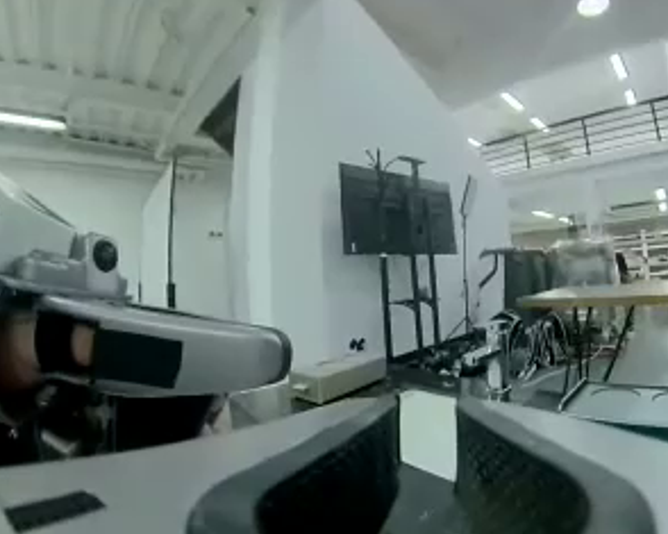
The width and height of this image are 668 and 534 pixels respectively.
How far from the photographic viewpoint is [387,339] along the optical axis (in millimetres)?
2339

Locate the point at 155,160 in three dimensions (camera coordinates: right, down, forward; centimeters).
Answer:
(-222.7, -123.6, 408.7)

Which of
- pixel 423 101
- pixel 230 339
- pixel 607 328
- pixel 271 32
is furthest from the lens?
pixel 423 101

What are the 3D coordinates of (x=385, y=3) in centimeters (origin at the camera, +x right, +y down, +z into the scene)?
(62.2, -439.3, 478.1)

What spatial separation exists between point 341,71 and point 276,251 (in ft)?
6.81

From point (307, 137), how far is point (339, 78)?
62.01 inches

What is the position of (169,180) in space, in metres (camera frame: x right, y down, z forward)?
(-0.780, -0.382, 1.584)

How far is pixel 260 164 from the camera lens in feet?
4.65

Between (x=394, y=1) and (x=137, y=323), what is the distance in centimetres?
641.8

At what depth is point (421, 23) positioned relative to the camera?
16.956 feet

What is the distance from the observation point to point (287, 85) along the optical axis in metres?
1.39

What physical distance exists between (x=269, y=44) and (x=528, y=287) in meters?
2.98

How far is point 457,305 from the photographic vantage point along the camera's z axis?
3216 mm

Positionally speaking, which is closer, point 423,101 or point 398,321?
point 398,321

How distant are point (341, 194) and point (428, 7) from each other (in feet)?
15.48

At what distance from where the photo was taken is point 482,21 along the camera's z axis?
15.838ft

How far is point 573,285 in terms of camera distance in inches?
95.89

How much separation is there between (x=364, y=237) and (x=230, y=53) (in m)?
1.56

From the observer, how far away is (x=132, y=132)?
378.0cm

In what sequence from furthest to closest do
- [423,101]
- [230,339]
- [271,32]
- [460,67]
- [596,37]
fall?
[460,67], [596,37], [423,101], [271,32], [230,339]

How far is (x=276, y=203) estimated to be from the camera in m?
1.37

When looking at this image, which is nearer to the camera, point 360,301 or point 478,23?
point 360,301
